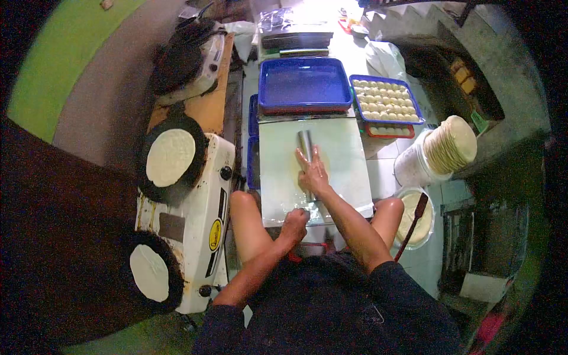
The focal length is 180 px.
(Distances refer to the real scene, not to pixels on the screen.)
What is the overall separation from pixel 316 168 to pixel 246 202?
0.895 ft

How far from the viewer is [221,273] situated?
59.4cm

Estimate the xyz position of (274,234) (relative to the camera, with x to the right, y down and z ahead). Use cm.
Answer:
(-1.3, 17.7, 55.5)

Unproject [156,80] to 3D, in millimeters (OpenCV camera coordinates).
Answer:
(-607, -483, 659)

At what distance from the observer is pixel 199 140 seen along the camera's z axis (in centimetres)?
60.7

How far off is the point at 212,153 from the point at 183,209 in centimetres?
22.3

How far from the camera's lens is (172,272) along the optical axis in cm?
50.4

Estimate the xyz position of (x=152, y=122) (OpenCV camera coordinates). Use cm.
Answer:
(-54.8, -23.9, 62.0)

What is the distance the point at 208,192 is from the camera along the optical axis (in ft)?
1.89

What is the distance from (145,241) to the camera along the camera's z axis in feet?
1.75

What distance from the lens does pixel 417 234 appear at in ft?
2.02

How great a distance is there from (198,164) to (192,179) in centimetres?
5.6

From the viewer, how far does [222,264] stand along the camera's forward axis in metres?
0.60

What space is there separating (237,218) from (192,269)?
9.78 inches

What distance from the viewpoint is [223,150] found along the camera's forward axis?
629 millimetres

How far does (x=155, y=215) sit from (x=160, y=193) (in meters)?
0.09

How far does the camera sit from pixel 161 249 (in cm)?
52.4
